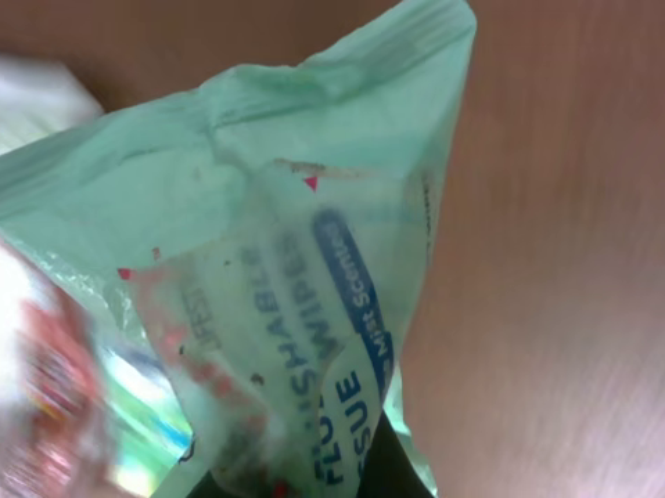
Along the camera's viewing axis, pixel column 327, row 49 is 135 millimetres out.
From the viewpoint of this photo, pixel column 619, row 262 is 127 millimetres away.
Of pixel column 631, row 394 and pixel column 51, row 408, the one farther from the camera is pixel column 51, row 408.
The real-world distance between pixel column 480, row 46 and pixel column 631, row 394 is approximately 109 millimetres.
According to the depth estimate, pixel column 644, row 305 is 127 millimetres from the camera.
